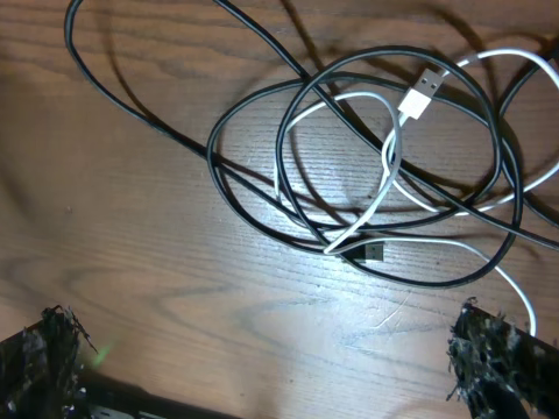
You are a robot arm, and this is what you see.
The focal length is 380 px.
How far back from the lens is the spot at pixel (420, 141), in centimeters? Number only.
24.0
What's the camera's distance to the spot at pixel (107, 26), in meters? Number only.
0.251
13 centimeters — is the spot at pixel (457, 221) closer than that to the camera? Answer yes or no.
no
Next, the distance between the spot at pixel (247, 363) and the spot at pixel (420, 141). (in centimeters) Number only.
27.6
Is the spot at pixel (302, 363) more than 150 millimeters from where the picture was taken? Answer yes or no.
yes
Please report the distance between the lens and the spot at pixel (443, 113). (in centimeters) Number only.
23.0
